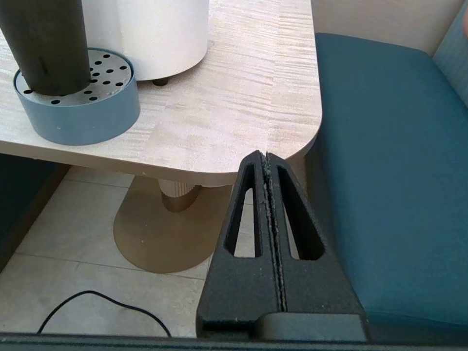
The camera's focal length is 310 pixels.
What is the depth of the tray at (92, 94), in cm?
31.0
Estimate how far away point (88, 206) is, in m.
1.153
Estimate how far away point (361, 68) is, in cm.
114.3
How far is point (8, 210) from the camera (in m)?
0.920
